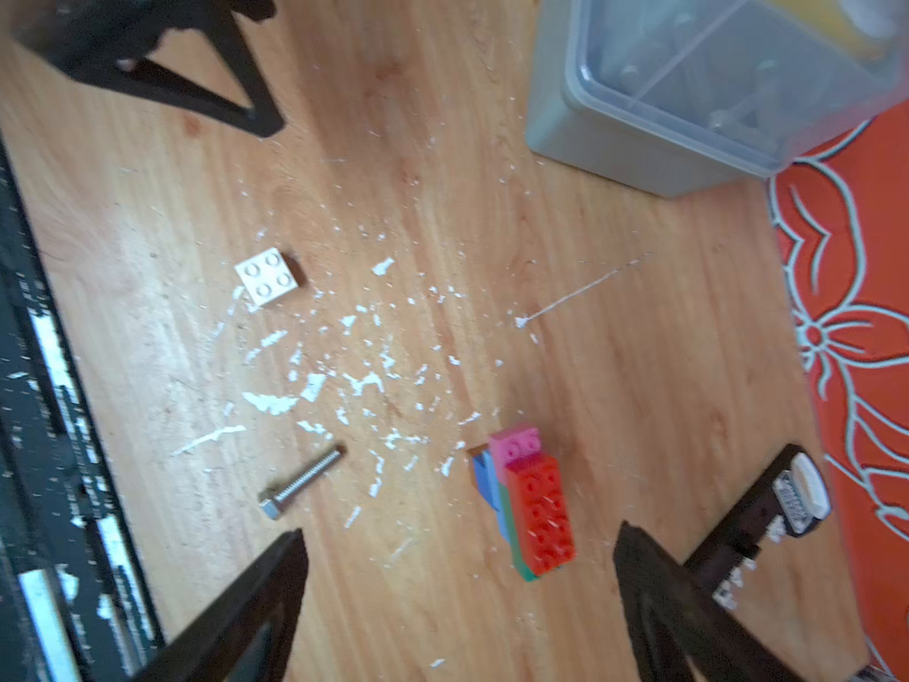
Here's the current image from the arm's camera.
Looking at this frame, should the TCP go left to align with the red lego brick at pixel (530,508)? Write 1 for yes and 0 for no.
0
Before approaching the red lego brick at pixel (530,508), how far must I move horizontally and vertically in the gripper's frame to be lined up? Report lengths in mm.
right 42 mm; down 115 mm
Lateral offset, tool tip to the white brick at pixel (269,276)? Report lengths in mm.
left 151 mm
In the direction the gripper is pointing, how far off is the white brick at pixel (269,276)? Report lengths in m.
0.217 m
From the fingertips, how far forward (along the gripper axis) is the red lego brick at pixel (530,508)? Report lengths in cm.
10.9 cm
